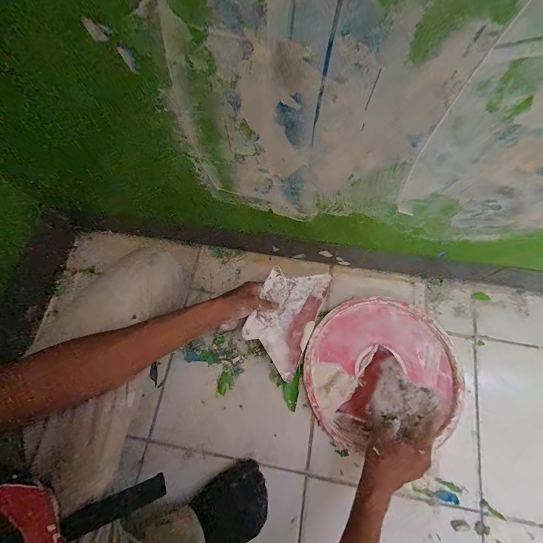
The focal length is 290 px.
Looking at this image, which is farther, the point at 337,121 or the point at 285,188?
the point at 285,188

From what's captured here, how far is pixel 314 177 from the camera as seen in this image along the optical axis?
37.2 cm

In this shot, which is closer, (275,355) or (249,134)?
(249,134)

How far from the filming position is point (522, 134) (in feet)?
0.886

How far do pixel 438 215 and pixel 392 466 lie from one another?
0.361 metres

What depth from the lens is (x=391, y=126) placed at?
0.924 feet

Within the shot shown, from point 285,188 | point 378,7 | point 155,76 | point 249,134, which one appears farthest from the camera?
point 285,188

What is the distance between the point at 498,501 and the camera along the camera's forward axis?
508mm

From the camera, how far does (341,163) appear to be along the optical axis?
0.341 m

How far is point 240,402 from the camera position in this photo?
0.562 m

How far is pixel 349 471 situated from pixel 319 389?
5.83 inches

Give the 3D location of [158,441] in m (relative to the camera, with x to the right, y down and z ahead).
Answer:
(-0.207, 0.311, 0.535)

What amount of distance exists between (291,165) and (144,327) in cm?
31.9

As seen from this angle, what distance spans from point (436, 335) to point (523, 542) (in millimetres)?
350

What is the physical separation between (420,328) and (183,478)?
0.517m

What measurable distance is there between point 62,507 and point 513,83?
23.50 inches

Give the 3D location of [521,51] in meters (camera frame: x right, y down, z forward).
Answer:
(0.178, -0.156, 0.208)

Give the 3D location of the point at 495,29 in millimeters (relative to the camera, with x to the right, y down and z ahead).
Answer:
(152, -164, 199)

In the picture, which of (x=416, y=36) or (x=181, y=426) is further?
(x=181, y=426)

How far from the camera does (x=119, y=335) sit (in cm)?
43.3

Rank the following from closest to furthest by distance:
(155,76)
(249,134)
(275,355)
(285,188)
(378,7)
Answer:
1. (378,7)
2. (155,76)
3. (249,134)
4. (285,188)
5. (275,355)

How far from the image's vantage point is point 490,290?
60.8 cm

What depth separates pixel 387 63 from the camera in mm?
230
